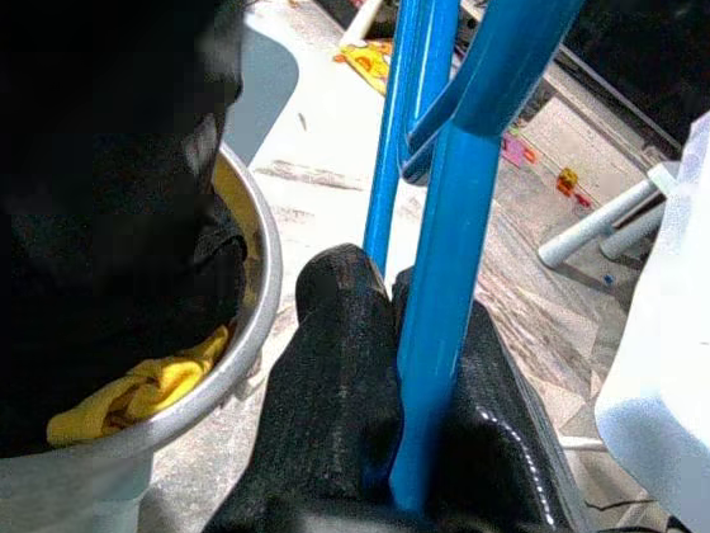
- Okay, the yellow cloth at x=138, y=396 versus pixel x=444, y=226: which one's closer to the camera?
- Closer: pixel x=444, y=226
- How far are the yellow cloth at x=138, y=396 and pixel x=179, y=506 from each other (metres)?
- About 0.602 m apart.
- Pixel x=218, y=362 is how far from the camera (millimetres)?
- It's roughly 278 mm from the lens.
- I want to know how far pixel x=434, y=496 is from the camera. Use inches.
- Its depth is about 2.5 in.
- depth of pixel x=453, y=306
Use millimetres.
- Looks like 61 mm.
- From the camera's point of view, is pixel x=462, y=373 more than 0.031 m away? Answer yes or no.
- yes
